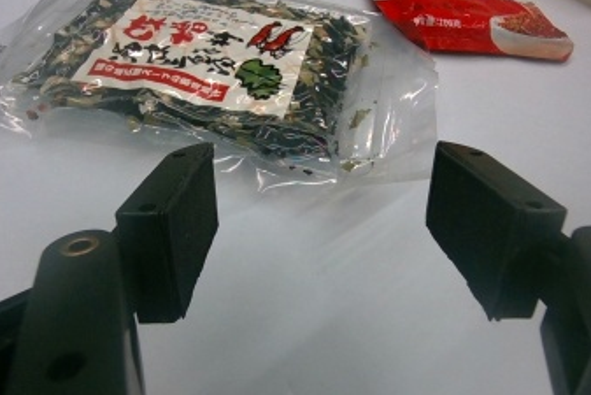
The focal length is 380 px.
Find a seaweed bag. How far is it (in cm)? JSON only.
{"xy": [279, 76], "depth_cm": 21.8}
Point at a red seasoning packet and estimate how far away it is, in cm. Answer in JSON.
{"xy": [462, 14], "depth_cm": 26.9}
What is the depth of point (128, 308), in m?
0.06
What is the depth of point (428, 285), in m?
0.17
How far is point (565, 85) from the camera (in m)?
0.27
